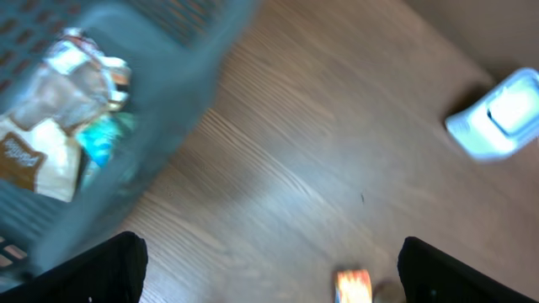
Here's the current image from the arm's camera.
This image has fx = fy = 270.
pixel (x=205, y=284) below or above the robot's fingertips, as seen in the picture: below
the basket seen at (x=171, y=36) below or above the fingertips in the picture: above
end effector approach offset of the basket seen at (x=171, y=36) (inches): 14.9
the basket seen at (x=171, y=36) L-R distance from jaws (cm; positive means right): -15.1
